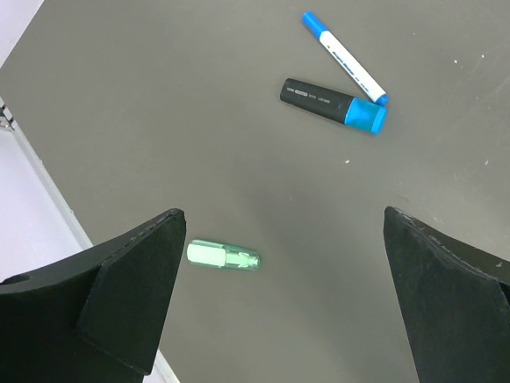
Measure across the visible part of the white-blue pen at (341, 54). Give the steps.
Physical size: about 12.5 cm
Edge pixels: (303, 13), (386, 104)
Size in the image = sqrt((386 - 303)^2 + (104 - 13)^2) = 123 px
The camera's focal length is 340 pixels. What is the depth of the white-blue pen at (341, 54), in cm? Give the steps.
Distance = focal length * physical size / size in the image = 340 * 12.5 / 123 = 34.6 cm
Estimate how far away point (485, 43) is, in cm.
29.4
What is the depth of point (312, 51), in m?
0.35
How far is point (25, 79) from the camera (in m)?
0.51
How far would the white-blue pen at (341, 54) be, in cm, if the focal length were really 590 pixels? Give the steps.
Distance = focal length * physical size / size in the image = 590 * 12.5 / 123 = 60.0 cm
